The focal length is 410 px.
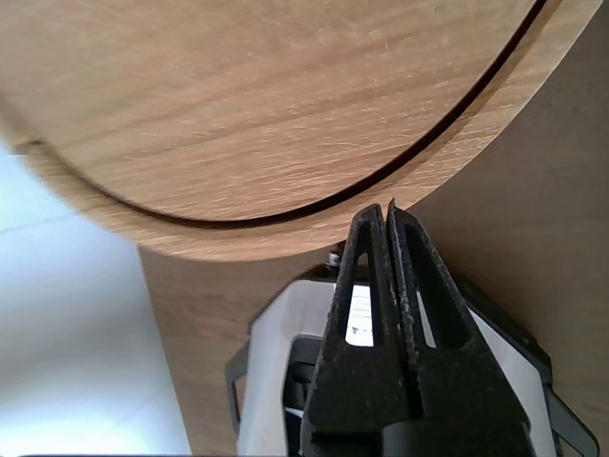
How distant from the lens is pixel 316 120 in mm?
184

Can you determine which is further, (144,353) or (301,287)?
(144,353)

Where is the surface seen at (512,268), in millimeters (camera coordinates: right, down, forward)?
(380, 73, 710)

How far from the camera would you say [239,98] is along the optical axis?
0.19m

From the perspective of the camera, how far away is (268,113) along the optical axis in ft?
0.63

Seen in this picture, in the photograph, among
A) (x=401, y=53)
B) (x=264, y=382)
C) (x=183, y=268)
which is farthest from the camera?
(x=183, y=268)

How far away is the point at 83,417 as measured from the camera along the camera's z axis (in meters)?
1.00

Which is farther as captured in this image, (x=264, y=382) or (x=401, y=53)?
(x=264, y=382)

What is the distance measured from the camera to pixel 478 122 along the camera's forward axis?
6.23 inches

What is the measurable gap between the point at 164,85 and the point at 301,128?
76 millimetres

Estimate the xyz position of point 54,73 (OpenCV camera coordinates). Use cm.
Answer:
(-14.2, -8.8, 24.4)

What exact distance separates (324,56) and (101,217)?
0.539 feet

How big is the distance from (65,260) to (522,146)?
96.4cm

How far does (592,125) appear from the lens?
59.9cm

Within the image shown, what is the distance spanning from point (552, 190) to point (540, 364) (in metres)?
0.30

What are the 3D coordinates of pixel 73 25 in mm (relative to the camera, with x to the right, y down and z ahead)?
(-124, -109, 230)

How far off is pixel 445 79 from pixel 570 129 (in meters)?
0.60

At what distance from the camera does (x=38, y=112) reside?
0.26 m

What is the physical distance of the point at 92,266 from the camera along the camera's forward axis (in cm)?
100.8

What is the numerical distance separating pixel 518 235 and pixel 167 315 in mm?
944

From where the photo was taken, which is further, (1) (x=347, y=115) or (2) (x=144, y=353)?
(2) (x=144, y=353)

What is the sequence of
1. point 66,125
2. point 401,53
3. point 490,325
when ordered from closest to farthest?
point 401,53 < point 66,125 < point 490,325

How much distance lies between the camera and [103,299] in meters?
1.04
